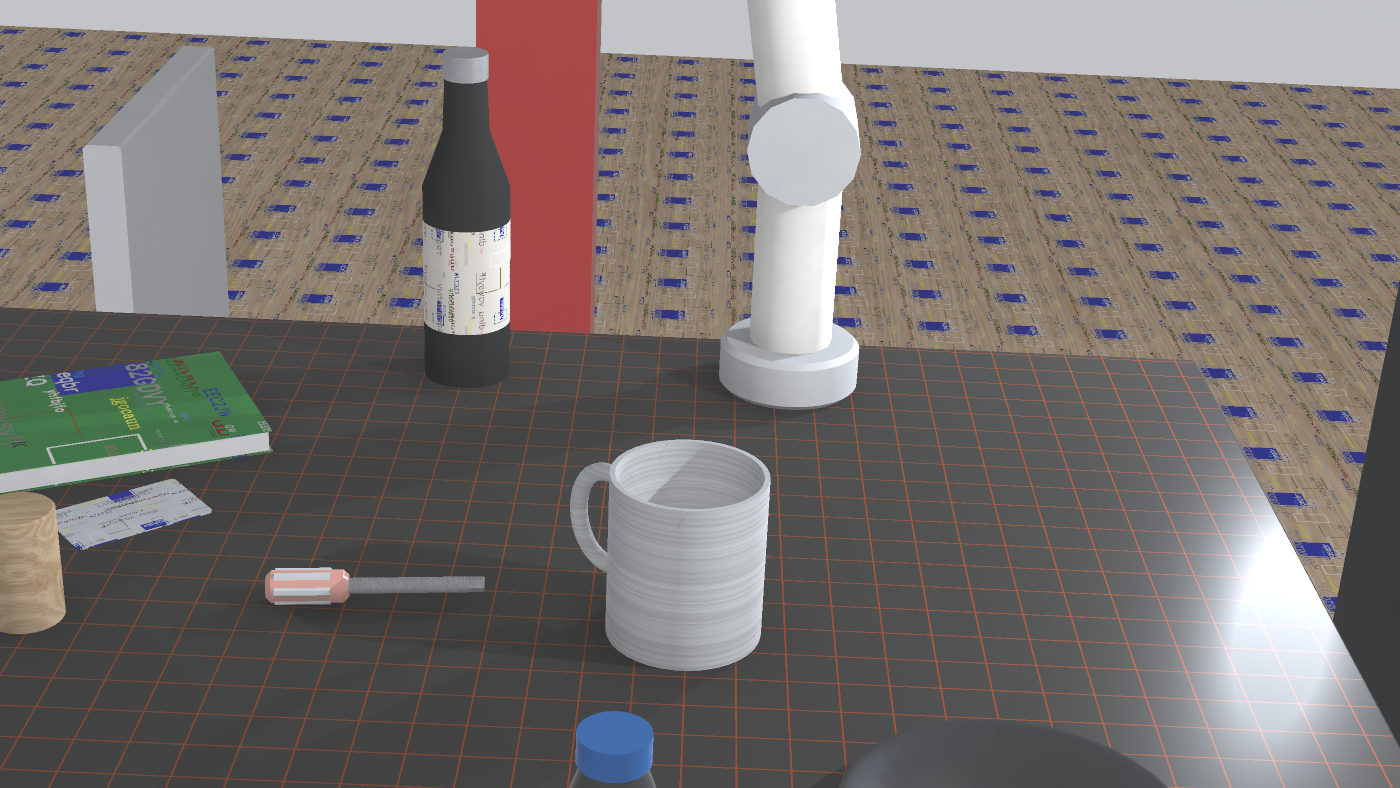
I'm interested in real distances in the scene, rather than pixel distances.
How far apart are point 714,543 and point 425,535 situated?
232 mm

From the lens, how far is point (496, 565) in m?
1.185

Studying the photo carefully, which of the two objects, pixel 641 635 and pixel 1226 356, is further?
pixel 1226 356

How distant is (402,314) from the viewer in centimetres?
391.3

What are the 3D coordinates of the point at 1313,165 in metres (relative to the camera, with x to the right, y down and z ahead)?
(1.534, -0.571, 5.061)

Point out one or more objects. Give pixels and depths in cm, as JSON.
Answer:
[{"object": "screwdriver", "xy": [342, 585], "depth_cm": 112.7}, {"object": "bottle", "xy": [466, 236], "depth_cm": 136.7}]

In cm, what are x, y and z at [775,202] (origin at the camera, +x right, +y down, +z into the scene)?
(5.1, -12.9, 136.4)

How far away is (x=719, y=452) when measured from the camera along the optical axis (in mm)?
1124

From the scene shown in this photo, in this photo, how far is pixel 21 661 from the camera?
1.069 m

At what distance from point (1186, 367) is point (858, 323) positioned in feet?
8.110

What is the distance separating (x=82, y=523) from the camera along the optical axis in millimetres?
1208

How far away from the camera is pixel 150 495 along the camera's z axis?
1245 millimetres

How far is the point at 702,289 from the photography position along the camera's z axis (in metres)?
4.102

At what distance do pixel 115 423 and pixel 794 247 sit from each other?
0.461 metres

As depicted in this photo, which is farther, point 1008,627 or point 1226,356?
point 1226,356

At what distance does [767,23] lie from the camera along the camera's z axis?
1.315 metres

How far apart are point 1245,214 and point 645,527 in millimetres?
3880

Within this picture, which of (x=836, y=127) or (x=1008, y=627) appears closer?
(x=1008, y=627)
